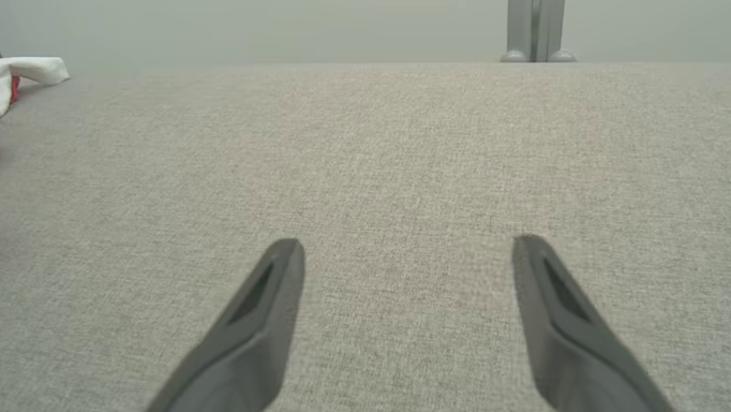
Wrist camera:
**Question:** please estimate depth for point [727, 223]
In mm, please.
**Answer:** approximately 230 millimeters

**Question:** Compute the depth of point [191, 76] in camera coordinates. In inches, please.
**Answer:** approximately 19.0 inches

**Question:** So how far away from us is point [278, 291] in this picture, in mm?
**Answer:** approximately 94 millimeters

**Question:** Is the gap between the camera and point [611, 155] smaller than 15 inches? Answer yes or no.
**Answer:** yes

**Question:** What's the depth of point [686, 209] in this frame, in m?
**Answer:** approximately 0.240 meters

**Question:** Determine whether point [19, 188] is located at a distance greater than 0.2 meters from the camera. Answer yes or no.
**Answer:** yes

